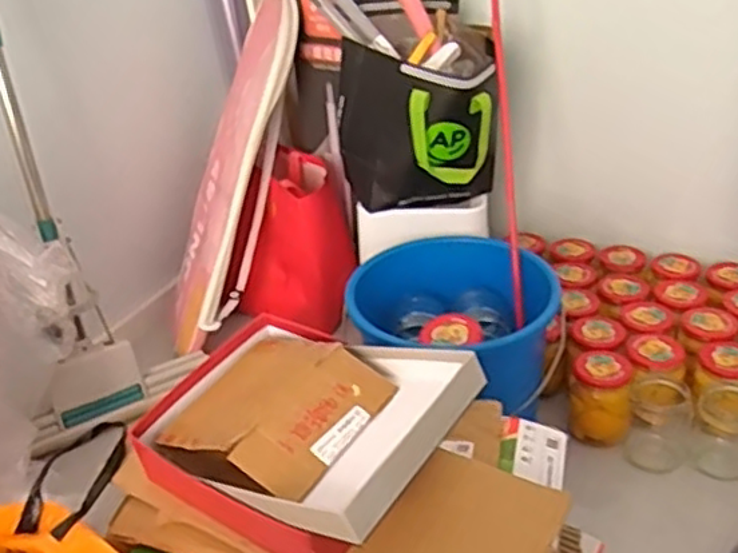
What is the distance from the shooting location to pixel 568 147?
1.385 metres

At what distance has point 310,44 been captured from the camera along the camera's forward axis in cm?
134.5

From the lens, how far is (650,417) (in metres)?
1.066

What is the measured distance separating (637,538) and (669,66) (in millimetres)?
750

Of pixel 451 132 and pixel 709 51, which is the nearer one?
pixel 451 132

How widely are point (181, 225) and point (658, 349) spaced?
85.0 cm

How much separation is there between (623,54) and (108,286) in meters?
0.965

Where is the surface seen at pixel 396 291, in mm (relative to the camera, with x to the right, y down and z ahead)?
(40, 23, 1162)

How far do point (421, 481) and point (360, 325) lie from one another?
29.5 cm

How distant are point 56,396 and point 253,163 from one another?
1.561 feet

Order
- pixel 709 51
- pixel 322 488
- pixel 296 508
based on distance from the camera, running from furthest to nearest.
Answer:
1. pixel 709 51
2. pixel 322 488
3. pixel 296 508

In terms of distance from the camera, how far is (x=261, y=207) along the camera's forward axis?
1354mm

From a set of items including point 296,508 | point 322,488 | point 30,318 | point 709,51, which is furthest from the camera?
point 709,51

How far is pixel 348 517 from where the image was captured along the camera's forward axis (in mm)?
660

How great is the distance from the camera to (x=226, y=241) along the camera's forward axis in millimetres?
1304

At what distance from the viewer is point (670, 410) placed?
105.1 centimetres

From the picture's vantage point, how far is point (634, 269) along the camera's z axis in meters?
1.333

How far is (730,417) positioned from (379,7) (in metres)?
0.804

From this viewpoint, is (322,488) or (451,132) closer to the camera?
(322,488)

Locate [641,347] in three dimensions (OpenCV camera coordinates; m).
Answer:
(0.396, 0.104, 1.148)

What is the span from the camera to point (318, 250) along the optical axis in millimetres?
1405

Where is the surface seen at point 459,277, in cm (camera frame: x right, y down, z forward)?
(13.5, 0.1, 118.3)
